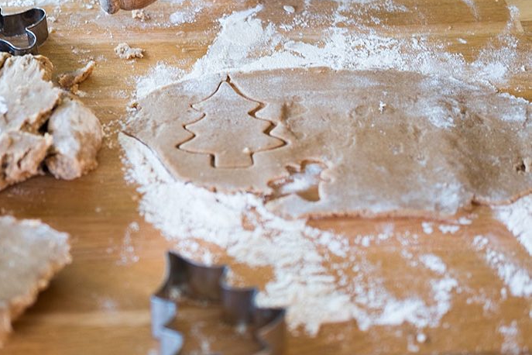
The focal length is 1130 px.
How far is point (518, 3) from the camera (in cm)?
80.0
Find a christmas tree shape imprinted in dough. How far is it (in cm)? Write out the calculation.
Pixel: (230, 129)
Edges: (186, 125), (284, 144)
Size in pixels = √((284 − 186)² + (144 − 125)²) = 100 px
Actual size ≈ 6.1 cm
Depth = focal length × actual size ÷ size in pixels = 1130 × 6.1 ÷ 100 = 68.9 cm
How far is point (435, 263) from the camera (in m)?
0.618
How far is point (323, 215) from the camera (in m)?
0.637
